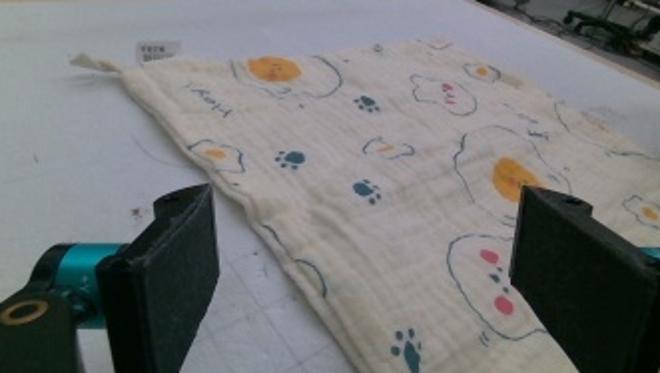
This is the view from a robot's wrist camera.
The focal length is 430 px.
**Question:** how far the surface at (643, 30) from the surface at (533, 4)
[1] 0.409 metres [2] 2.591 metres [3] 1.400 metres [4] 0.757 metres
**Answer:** 4

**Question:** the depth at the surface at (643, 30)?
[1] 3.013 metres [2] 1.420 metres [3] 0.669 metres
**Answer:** 1

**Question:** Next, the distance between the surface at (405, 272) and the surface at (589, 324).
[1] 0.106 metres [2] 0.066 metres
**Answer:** 1

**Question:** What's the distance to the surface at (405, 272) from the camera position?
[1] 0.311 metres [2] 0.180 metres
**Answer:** 2

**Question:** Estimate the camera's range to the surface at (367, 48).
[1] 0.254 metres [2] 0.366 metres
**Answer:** 2

